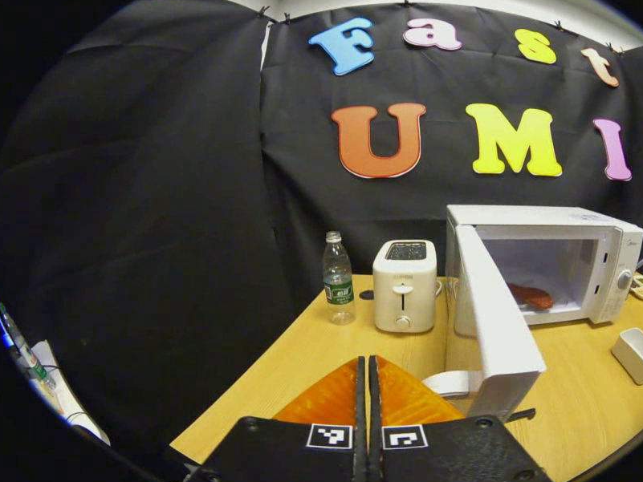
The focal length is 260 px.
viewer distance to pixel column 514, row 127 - 23 inches
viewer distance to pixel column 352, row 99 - 28 inches
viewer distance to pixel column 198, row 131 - 24 inches
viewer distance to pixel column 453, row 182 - 27 inches
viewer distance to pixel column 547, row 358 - 10 inches
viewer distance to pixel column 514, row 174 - 24 inches
